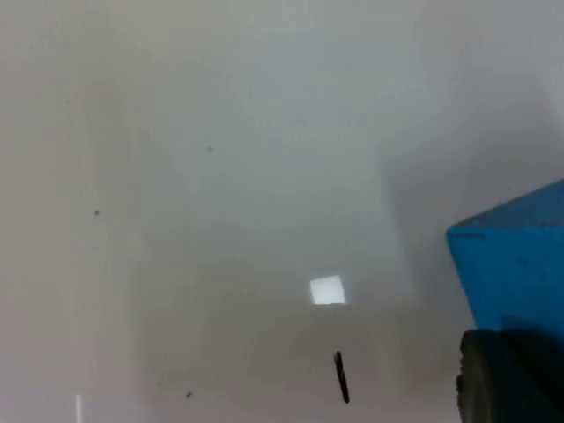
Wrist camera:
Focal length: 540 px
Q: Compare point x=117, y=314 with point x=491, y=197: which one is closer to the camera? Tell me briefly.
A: That would be point x=117, y=314.
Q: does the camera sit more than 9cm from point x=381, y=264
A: yes
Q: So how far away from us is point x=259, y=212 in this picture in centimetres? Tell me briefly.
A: That's 13cm.
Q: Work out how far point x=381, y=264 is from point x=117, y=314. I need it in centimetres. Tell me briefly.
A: Looks like 7cm.
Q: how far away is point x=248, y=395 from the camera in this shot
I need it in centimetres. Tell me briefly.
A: About 13cm from the camera.
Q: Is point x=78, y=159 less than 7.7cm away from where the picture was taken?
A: no
